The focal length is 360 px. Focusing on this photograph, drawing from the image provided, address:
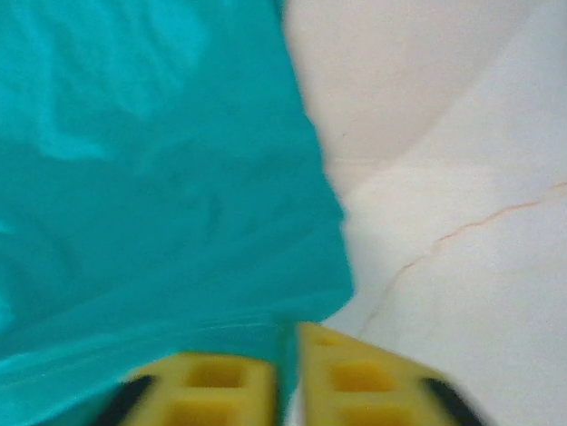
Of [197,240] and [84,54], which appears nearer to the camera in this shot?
[197,240]

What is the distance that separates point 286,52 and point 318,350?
230 mm

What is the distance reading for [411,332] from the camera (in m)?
0.219

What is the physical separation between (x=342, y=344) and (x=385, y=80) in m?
0.205

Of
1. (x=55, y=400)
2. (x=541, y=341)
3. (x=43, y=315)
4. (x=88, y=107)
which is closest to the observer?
(x=541, y=341)

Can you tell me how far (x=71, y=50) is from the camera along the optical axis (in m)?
0.291

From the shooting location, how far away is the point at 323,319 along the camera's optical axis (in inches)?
8.89

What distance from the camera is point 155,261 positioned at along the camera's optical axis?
0.247 metres

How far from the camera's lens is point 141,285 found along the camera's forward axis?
0.245m

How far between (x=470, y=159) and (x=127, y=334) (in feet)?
0.827

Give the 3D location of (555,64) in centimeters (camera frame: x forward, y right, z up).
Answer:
(21.7, 16.7, 9.2)

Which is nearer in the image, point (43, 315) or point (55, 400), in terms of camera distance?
point (55, 400)

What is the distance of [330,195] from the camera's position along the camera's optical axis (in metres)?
0.236

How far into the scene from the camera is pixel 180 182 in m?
0.251

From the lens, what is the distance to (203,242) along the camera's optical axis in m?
0.242

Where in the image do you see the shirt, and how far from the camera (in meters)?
[149, 174], 0.257 meters

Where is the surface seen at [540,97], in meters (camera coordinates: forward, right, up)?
(0.217, 0.158, 0.071)

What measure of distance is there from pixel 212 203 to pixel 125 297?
0.291 ft
